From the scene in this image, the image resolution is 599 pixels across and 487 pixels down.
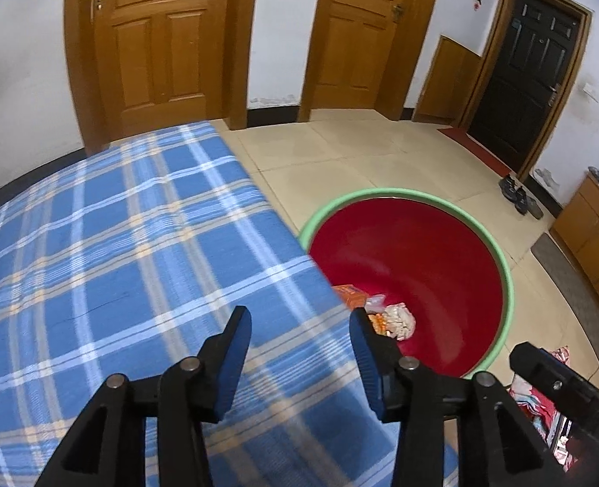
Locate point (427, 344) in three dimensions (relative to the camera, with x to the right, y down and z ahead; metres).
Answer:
(0.206, 0.163, 0.371)

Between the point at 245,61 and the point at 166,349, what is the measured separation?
1.469 metres

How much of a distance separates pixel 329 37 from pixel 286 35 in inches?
18.33

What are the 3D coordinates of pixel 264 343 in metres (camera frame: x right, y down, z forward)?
(-0.022, 0.062, 0.156)

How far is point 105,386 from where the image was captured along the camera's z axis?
59 mm

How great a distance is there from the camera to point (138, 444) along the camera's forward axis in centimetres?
5.1

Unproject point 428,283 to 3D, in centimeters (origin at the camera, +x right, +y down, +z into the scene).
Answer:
(20.1, 6.2, 37.5)

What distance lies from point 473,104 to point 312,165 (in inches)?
84.12

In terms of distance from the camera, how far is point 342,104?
74.84 inches

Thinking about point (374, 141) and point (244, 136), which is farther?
point (374, 141)

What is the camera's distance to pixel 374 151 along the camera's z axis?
4.984 feet

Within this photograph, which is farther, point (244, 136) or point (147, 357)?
point (244, 136)

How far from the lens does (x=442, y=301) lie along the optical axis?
0.354 meters

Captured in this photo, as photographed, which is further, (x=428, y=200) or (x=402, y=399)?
(x=428, y=200)

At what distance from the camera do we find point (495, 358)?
186 millimetres

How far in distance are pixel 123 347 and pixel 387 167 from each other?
1.501m

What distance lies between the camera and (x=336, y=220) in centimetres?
29.8

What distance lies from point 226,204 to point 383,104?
2234mm

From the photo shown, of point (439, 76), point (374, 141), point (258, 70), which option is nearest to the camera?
point (258, 70)

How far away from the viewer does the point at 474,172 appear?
164.2 cm

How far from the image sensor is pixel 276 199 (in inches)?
43.20

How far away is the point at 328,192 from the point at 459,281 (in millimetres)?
915

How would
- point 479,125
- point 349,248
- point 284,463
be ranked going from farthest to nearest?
1. point 479,125
2. point 349,248
3. point 284,463
